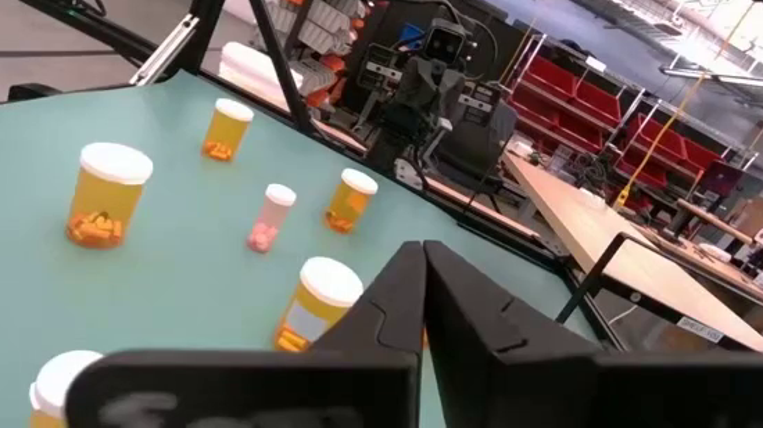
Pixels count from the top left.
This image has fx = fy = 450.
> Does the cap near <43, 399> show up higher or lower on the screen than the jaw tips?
lower
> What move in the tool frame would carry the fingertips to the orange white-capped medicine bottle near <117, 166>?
left: 18.8 cm, then down: 4.2 cm, then forward: 19.1 cm
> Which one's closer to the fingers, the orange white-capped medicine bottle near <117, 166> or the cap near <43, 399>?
the cap
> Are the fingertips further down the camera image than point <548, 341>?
no
